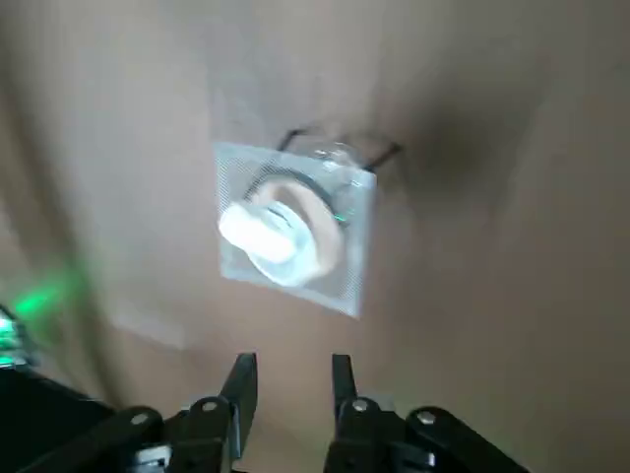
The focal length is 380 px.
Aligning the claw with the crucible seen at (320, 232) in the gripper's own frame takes 1.1 centimetres right and 4.3 centimetres up.
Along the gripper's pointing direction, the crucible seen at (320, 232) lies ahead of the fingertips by 13.9 centimetres.
